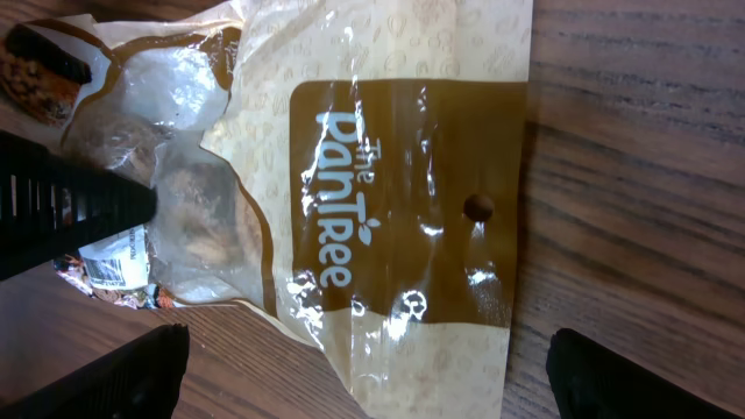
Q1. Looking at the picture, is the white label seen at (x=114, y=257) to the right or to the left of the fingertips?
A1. Left

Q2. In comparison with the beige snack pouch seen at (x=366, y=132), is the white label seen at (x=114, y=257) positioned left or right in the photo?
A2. Left

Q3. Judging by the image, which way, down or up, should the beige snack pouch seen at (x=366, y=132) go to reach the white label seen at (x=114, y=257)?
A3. Down

